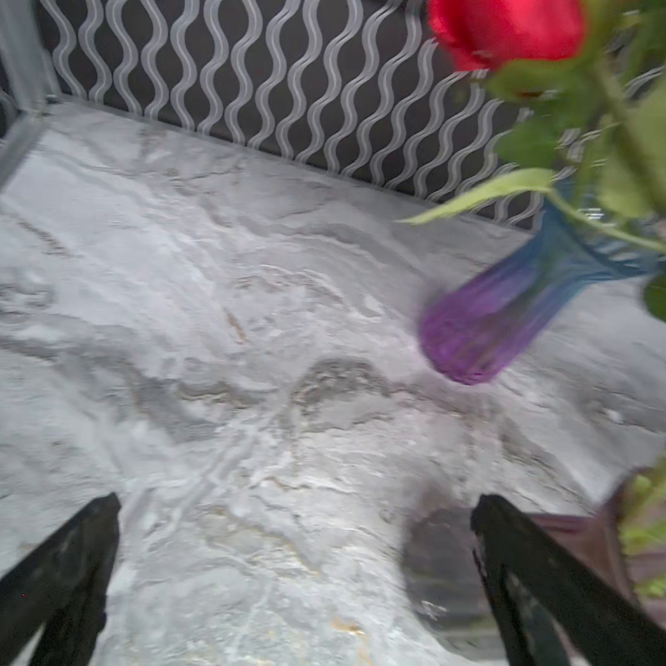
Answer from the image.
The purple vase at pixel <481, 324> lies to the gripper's right.
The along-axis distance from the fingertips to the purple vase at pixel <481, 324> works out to 29.9 cm.
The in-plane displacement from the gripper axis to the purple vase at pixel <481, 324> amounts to 19.9 cm to the right and 10.6 cm down.
